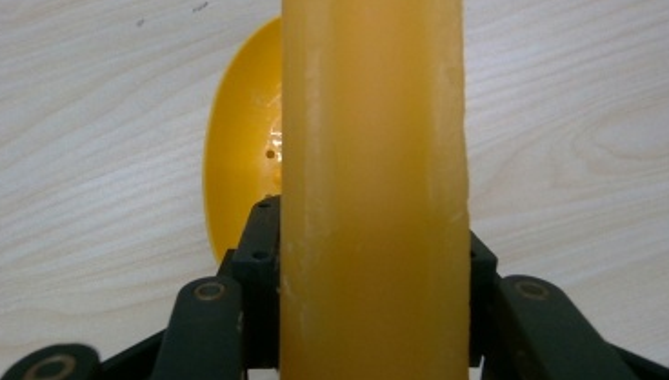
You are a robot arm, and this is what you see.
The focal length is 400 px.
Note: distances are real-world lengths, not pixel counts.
Straight-line distance, the point at column 142, row 164 to the point at column 533, row 280: 191mm.
The point at column 406, row 353 and the point at column 509, row 300 are 21mm apart.
When the point at column 142, row 164 and the point at column 533, row 280 are compared by distance to the camera, the closer is the point at column 533, row 280.
The nearer to the camera, of the point at column 69, row 162 and the point at column 509, row 300, is the point at column 509, row 300.
The point at column 613, row 242 and the point at column 69, row 162 are 295mm apart.
Behind the point at column 406, row 353, at a greater camera distance, sits the point at column 613, row 242, by 156mm.
The camera depth at the point at column 328, row 71 is 67mm.
